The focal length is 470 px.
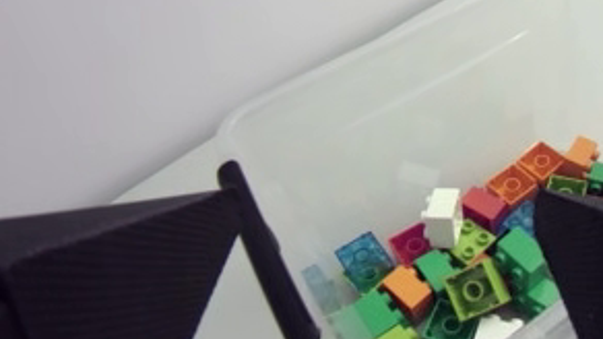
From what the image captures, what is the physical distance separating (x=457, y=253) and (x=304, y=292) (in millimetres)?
188

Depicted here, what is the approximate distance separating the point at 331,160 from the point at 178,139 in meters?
0.298

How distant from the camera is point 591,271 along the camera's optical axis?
0.074 meters

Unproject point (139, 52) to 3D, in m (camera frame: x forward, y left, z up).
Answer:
(0.457, 0.172, 0.113)

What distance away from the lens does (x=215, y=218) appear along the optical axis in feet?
0.318

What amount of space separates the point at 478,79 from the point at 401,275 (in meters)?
0.146

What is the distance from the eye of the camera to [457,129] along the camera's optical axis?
30.6 cm

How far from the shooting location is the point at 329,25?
54.7 cm

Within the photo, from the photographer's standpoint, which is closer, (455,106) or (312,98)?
(312,98)

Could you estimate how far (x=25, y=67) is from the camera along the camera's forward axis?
404 millimetres

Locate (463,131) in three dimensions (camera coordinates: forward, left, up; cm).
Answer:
(30.9, -11.1, 2.5)

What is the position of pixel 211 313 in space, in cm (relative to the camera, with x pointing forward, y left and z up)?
(38.8, 7.9, -12.5)

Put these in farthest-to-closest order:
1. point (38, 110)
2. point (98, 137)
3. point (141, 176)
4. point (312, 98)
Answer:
point (141, 176)
point (98, 137)
point (38, 110)
point (312, 98)

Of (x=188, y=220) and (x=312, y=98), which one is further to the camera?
(x=312, y=98)

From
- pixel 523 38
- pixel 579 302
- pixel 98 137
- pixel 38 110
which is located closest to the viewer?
pixel 579 302

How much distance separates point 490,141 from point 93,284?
0.316 meters

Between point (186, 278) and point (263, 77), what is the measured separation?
1.563 ft

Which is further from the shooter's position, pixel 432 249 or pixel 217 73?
pixel 217 73

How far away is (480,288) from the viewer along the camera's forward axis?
0.285 metres

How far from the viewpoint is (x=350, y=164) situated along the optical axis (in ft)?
0.967

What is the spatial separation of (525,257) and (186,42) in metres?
0.385

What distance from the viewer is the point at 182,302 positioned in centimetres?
8.6

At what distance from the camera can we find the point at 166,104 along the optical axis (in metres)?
0.504
